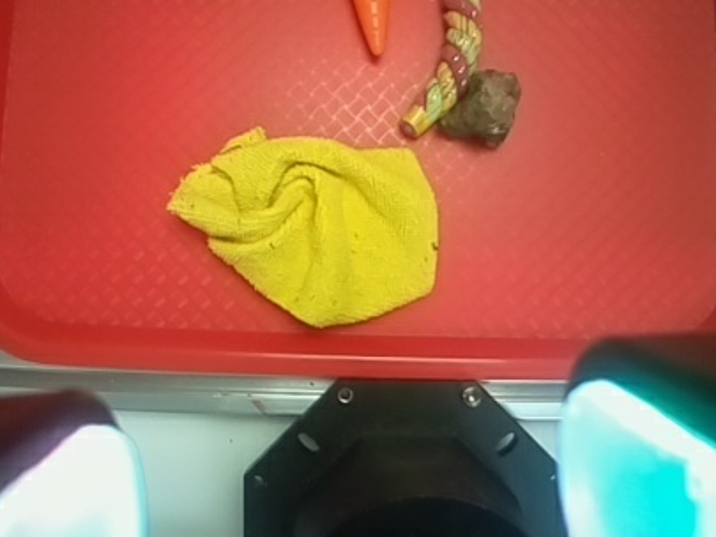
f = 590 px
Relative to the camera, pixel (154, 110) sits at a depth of 280 mm.
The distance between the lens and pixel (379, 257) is 271 mm.
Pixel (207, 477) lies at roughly 284 mm from the camera.
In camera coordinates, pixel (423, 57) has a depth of 283 mm.
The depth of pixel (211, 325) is 281 mm.
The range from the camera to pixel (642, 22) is 287 mm.
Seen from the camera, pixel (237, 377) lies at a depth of 281 mm.
